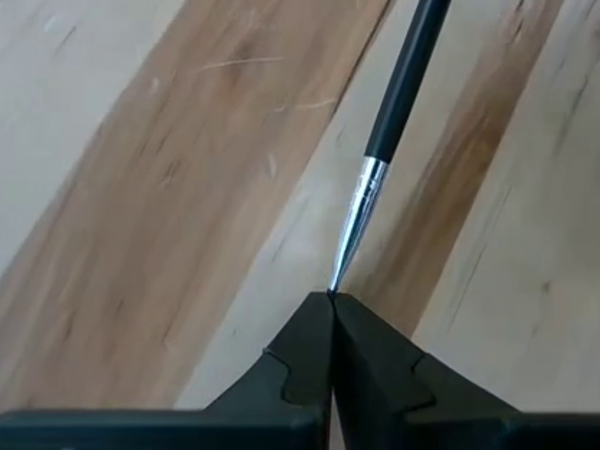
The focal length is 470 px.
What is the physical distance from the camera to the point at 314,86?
0.10 m

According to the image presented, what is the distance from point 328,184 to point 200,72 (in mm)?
36

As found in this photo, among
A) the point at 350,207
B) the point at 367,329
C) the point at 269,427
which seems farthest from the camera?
the point at 350,207

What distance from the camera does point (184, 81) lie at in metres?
0.10

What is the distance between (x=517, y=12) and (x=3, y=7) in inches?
4.68

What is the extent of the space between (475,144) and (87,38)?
0.09 m

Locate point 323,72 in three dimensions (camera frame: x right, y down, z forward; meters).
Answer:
(0.005, -0.034, 0.106)

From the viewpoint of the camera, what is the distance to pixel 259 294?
0.323ft

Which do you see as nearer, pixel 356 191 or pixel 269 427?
pixel 269 427

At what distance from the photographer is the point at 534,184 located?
0.12m

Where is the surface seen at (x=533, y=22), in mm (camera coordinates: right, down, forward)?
(61, -53, 124)

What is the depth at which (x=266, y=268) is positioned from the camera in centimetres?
9.9

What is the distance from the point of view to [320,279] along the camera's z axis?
0.10 metres

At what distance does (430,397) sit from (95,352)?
6.3 cm

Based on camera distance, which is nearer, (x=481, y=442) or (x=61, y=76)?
(x=481, y=442)

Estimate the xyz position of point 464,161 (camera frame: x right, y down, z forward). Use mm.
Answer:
(40, -15, 115)

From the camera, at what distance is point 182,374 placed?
9.3 cm

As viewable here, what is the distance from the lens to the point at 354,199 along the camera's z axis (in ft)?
0.34

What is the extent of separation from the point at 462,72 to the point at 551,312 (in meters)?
0.07

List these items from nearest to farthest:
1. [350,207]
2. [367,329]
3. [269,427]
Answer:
[269,427], [367,329], [350,207]

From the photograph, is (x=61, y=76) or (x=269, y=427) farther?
(x=61, y=76)

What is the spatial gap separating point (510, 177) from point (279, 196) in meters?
0.06

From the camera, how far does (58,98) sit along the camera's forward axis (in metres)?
0.09
